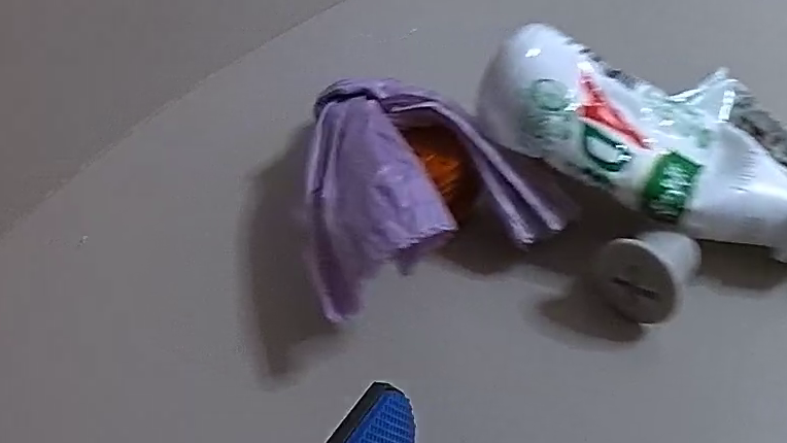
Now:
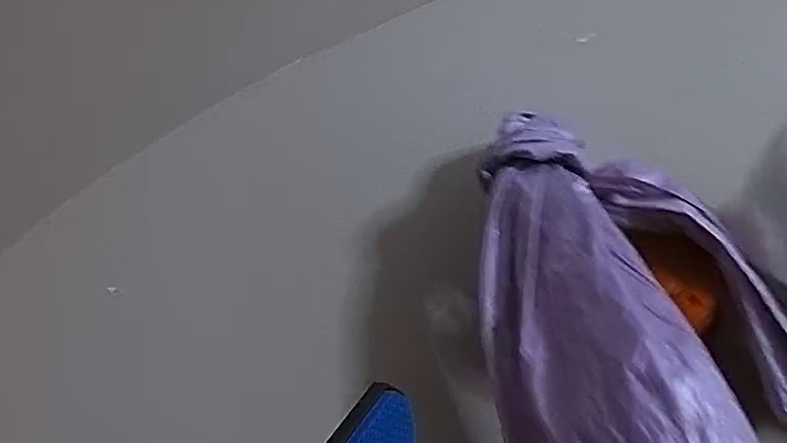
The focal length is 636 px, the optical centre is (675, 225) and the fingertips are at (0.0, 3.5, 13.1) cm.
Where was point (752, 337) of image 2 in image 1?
[487, 192]
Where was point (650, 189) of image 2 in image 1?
[415, 98]
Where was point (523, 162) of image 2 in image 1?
[337, 98]
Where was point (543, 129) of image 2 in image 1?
[358, 79]
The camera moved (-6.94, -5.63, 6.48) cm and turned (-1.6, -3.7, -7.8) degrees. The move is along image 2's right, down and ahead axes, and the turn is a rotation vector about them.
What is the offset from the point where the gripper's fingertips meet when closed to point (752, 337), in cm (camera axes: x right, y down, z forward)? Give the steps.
Match in image 1: (487, 192)
Lens distortion: small
With the camera's turn undone = (487, 192) rotated by (1.6, 3.7, 7.8) degrees = (538, 153)
Shift in x = 538 − 752 = -214 px
Pixels from centre = 538 − 675 = -137 px
Depth = (focal length × move right − pixels from centre × move ahead) ÷ shift = (636 × (-6.94) − (-137) × 6.48) ÷ (-214) = (-4413.84 − (-887.76)) ÷ (-214) = -3526.08 ÷ (-214) = 16.5 cm
Right of the camera = (x − centre x) × depth ÷ focal length = (752 − 675) × 16.5 ÷ 636 = 2.0 cm
Down from the camera = (y − centre y) × depth ÷ focal length = (337 − 225) × 16.5 ÷ 636 = 2.9 cm
From the fingertips = (right, down, depth) − fingertips = (2.0, 2.9, 16.5) − (0.0, 3.5, 13.1) = (2.0, -0.6, 3.4) cm
Between the fingers? no
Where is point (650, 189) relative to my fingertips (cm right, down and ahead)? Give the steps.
Match in image 1: (415, 98)
Lens distortion: too large to triangulate
Depth by eye ≈ 16.1 cm
Right of the camera = (x − centre x) × depth ÷ focal length = (650 − 675) × 16.1 ÷ 636 = -0.6 cm
Down from the camera = (y − centre y) × depth ÷ focal length = (189 − 225) × 16.1 ÷ 636 = -0.9 cm
From the fingertips = (right, down, depth) − fingertips = (-0.6, -0.9, 16.1) − (0.0, 3.5, 13.1) = (-0.6, -4.4, 3.0) cm
Between the fingers? no
